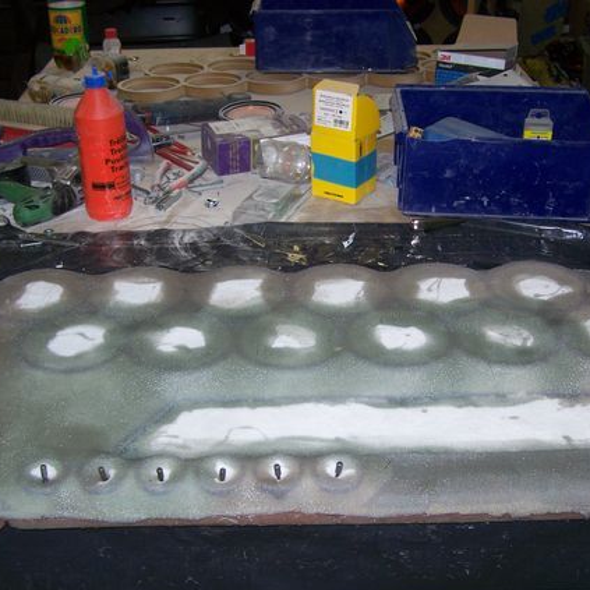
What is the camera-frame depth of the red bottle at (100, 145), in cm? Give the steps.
Edges: (93, 68), (112, 221)
True size across the line of sight ≈ 25.9 cm
Size in the image = √((112 − 93)² + (221 − 68)²) = 154 px
Focal length ≈ 980 px
Depth = focal length × true size / size in the image = 980 × 25.9 / 154 = 164.8 cm
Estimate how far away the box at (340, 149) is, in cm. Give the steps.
Edges: (348, 82), (341, 202)
True size across the line of sight ≈ 21.3 cm
Size in the image = √((348 − 341)² + (202 − 82)²) = 120 px
Depth = focal length × true size / size in the image = 980 × 21.3 / 120 = 173.9 cm
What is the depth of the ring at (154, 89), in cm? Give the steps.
Edges: (117, 89), (183, 89)
True size across the line of sight ≈ 15.3 cm
Size in the image = 183 − 117 = 66 px
Depth = focal length × true size / size in the image = 980 × 15.3 / 66 = 227.2 cm
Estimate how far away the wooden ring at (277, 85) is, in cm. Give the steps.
Edges: (246, 84), (308, 85)
True size across the line of sight ≈ 14.5 cm
Size in the image = √((308 − 246)² + (85 − 84)²) = 62 px
Depth = focal length × true size / size in the image = 980 × 14.5 / 62 = 229.2 cm
